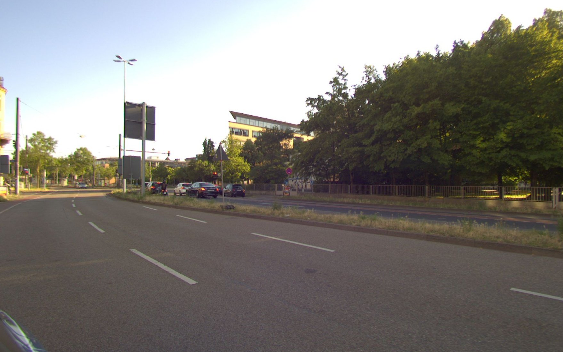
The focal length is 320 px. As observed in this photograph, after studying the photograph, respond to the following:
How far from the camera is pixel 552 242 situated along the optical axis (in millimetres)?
6498

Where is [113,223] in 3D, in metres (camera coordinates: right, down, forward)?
(-5.94, 1.63, 11.15)

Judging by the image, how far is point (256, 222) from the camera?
11.0 meters

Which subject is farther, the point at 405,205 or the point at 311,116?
the point at 311,116

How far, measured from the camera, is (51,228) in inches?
393

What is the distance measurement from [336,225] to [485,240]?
3792 millimetres

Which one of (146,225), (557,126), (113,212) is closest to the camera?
(146,225)

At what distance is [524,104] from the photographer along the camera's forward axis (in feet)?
60.7

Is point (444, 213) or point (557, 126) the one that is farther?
point (557, 126)

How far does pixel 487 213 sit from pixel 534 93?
7.72 m

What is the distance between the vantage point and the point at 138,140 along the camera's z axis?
24.9 metres

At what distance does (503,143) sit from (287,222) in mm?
16131

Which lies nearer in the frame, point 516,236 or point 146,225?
point 516,236

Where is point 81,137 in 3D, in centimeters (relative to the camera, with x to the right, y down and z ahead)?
(-2897, -540, 4569)

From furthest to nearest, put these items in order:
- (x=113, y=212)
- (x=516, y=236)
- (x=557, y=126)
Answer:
(x=557, y=126), (x=113, y=212), (x=516, y=236)

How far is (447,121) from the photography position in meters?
22.6

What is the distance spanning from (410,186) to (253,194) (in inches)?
779

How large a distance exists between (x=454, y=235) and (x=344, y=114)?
2062cm

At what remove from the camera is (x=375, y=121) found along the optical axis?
24.0 metres

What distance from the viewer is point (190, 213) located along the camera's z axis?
14.6m

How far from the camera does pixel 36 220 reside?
12562 mm

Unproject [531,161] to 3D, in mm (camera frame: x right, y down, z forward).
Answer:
(14062, -770, 18174)

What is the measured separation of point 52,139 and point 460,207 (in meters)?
71.2
